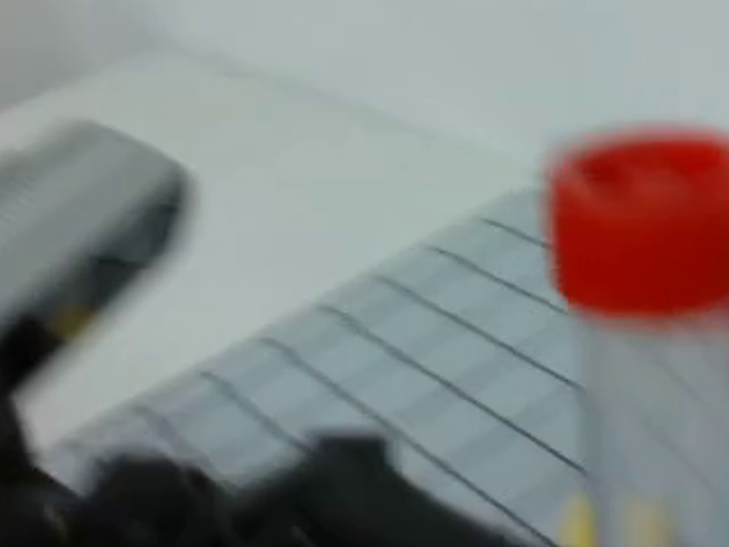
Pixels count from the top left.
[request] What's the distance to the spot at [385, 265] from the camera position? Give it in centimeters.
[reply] 81.4 cm.
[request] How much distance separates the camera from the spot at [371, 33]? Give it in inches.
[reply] 40.1 in.
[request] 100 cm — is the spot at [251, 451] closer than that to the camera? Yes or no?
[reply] Yes.
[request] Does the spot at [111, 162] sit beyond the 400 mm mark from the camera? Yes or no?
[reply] No.
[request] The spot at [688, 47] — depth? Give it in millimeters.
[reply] 754 mm.
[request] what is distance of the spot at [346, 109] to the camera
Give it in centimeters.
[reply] 105.6 cm.
